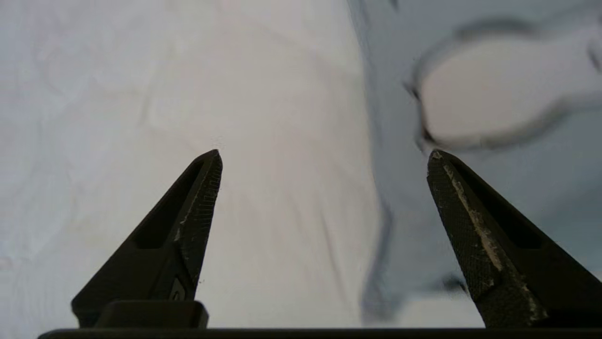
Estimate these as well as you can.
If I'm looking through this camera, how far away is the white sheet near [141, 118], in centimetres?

49.0 cm.

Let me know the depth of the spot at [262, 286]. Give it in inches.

14.1 in.

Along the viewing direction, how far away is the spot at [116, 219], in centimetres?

45.8 cm.

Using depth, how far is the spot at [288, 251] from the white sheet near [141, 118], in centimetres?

33.3 cm.

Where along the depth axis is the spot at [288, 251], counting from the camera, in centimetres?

35.3 cm.

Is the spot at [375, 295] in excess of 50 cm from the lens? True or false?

False.

